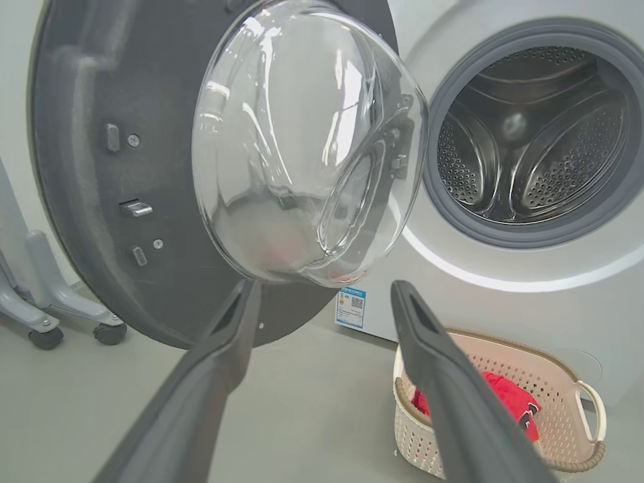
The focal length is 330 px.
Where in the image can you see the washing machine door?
(82, 201)

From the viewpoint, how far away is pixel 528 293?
564 millimetres

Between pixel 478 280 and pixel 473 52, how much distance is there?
14.99 inches

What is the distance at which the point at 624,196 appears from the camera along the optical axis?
1.562 ft

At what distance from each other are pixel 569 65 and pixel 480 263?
33.2 cm

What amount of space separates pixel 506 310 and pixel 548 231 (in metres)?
0.162

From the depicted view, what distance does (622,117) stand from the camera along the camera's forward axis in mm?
447

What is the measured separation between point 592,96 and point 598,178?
0.398ft

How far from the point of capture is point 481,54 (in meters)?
0.492

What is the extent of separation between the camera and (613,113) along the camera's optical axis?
44.9 cm

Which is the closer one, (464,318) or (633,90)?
(633,90)

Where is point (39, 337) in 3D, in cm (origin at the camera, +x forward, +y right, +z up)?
(53.2, -46.7, -15.9)

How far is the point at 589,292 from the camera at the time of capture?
1.717 ft

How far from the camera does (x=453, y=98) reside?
51.2 centimetres

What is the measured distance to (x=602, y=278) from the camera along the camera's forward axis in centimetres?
50.9

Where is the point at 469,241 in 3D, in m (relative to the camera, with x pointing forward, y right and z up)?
(0.593, 0.270, 0.000)
